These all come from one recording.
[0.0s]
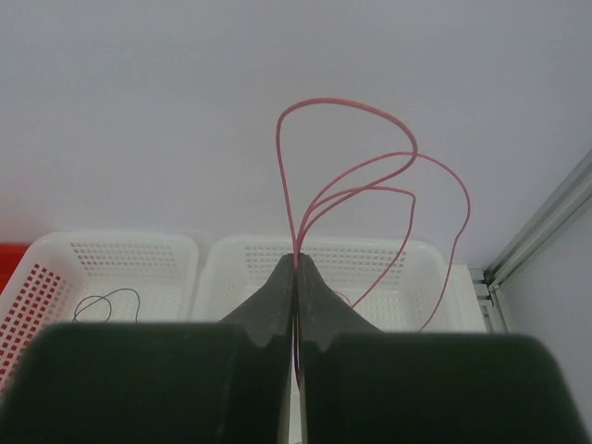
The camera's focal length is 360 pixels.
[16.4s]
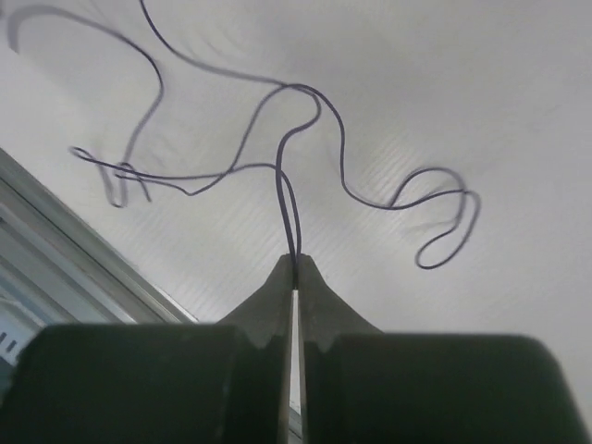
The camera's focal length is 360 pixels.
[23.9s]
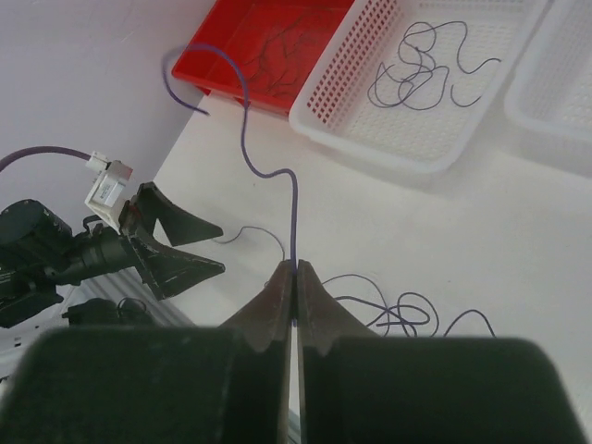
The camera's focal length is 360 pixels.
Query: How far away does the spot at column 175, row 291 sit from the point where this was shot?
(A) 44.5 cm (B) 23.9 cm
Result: A
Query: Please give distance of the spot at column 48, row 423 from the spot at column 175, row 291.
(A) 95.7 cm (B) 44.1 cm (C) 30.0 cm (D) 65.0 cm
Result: B
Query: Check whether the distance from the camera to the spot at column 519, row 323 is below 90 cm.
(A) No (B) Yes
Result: B
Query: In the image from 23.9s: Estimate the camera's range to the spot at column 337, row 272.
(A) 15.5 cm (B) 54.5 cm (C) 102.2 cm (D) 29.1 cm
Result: B
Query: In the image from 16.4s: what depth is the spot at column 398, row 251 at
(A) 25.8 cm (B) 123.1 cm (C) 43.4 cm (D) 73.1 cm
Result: A
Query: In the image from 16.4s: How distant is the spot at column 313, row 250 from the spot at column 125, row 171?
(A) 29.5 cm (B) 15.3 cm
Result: B
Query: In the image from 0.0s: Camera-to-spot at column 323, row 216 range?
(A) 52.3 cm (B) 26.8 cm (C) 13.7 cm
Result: A
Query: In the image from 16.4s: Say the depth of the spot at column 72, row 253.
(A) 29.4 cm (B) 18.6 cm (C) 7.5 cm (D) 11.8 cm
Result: A
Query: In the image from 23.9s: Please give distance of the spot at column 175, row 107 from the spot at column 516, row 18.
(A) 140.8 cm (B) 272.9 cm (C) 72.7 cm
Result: C
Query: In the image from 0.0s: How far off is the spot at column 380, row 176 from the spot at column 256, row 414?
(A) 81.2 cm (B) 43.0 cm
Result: B
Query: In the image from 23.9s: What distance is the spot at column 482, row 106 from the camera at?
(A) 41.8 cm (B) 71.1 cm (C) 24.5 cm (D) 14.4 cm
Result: A
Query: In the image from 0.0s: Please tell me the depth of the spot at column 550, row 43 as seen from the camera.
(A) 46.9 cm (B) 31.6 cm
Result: B
